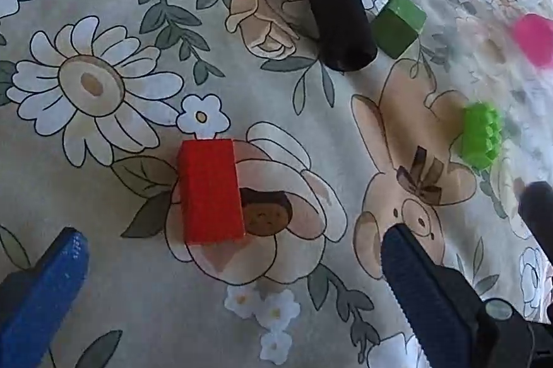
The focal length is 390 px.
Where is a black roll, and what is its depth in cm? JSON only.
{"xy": [338, 7], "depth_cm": 21.8}
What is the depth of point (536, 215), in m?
0.12
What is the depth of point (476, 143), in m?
0.22
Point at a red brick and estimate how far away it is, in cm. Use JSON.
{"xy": [211, 190], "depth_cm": 14.4}
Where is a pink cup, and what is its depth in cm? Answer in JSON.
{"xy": [543, 40], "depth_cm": 31.8}
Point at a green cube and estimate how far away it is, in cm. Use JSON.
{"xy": [399, 23], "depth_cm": 23.0}
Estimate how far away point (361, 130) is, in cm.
20.7
